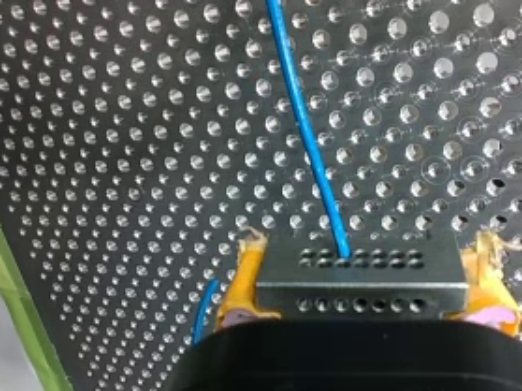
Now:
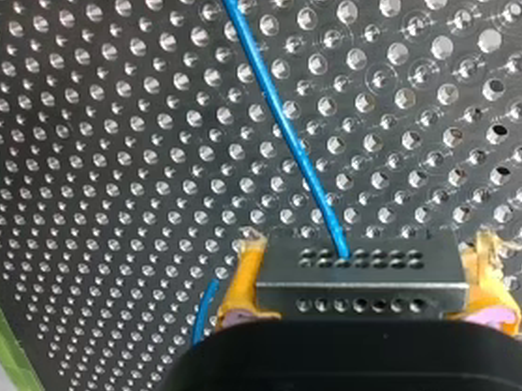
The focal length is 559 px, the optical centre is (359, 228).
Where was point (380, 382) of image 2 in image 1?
on the gripper
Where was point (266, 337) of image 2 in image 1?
on the gripper
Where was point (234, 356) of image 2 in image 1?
on the gripper
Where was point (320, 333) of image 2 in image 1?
on the gripper
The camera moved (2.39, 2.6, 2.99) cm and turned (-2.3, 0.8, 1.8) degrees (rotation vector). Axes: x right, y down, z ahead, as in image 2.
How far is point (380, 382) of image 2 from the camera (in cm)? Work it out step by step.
In image 1: it moves with the camera, so can't triangulate
Estimated depth ≈ 8.0 cm
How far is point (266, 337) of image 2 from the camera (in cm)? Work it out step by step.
In image 1: it moves with the camera, so can't triangulate
Estimated depth ≈ 8.9 cm
